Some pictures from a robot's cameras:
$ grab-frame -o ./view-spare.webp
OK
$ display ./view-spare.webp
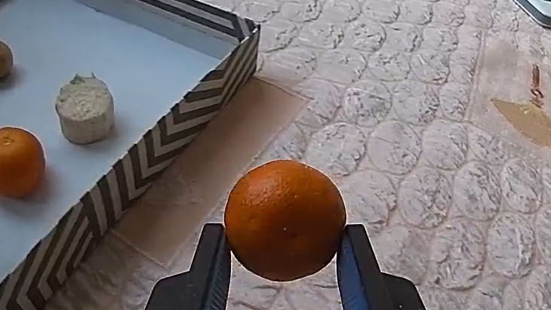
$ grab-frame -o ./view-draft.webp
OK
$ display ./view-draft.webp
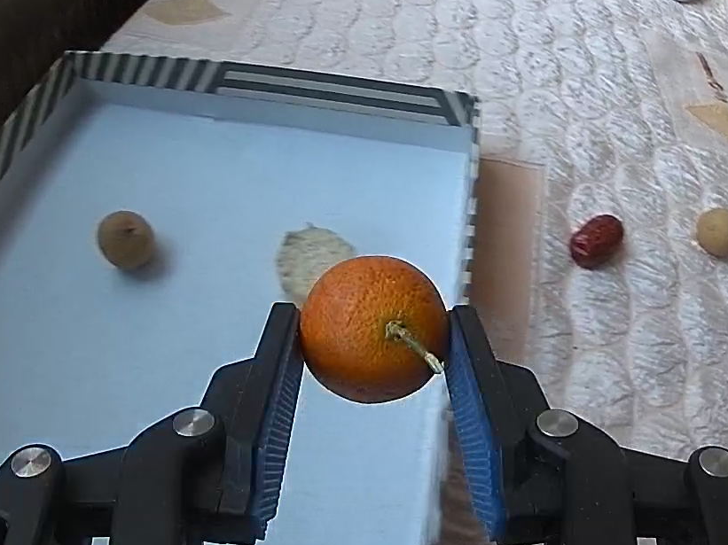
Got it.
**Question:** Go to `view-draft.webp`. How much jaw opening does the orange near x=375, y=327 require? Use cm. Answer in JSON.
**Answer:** {"estimate_cm": 3.0}

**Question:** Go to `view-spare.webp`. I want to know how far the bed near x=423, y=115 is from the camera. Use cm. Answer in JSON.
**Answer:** {"estimate_cm": 28.5}

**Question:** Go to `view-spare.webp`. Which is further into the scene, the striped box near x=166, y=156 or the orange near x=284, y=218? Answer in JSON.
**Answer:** {"estimate": "striped box"}

